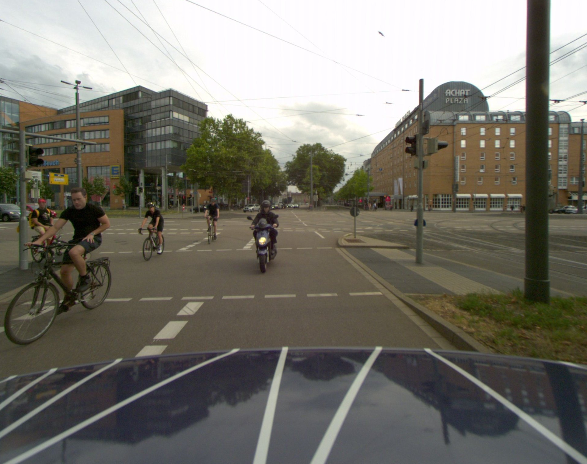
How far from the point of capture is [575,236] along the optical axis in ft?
47.2

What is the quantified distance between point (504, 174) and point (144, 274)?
77.0 meters

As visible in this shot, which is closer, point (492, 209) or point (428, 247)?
point (428, 247)

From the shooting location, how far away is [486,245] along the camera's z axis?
37.3 feet

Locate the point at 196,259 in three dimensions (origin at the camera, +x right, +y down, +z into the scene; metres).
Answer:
(-3.11, 0.85, 8.84)

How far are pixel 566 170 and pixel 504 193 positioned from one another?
15.2 metres

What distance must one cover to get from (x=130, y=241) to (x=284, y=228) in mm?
8860

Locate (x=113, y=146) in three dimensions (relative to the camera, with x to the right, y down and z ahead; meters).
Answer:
(-42.64, -20.12, 62.44)

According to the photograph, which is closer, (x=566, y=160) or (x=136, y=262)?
(x=136, y=262)

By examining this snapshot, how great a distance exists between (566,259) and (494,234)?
7201mm

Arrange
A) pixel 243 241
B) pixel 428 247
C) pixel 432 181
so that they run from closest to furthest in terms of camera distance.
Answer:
pixel 428 247
pixel 243 241
pixel 432 181

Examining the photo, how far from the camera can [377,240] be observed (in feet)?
41.5

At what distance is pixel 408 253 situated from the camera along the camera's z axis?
934cm

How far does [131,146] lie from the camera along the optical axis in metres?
64.4

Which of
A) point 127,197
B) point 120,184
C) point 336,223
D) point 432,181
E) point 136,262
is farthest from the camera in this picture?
point 127,197

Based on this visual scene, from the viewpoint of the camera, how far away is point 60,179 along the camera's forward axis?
5181 cm

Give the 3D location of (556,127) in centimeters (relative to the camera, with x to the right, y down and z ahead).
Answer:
(5874, -2347, 6216)

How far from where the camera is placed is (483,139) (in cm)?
6188

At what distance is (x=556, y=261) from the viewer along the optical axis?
8.46 metres

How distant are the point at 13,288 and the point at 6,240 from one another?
38.3 feet

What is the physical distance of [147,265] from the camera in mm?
8046

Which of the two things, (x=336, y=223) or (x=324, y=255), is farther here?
(x=336, y=223)

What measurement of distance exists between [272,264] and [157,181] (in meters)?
80.6
